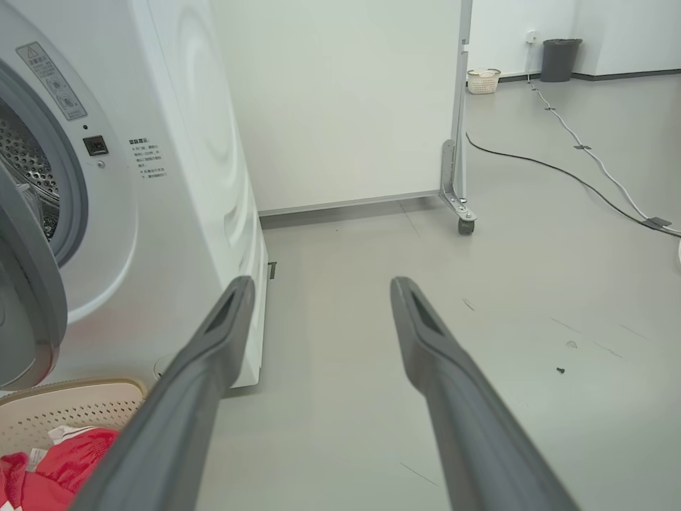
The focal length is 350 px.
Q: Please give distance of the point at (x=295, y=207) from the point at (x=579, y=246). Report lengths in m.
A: Approximately 0.777 metres.
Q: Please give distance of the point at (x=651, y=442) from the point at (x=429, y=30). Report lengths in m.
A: Approximately 0.948 metres.
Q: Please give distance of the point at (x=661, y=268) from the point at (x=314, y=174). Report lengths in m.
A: Approximately 0.877 metres.
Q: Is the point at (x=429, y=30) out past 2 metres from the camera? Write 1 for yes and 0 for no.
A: 0
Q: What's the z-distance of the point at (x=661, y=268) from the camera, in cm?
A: Looks like 81.5 centimetres.
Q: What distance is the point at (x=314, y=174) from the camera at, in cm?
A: 105.4 centimetres or so.
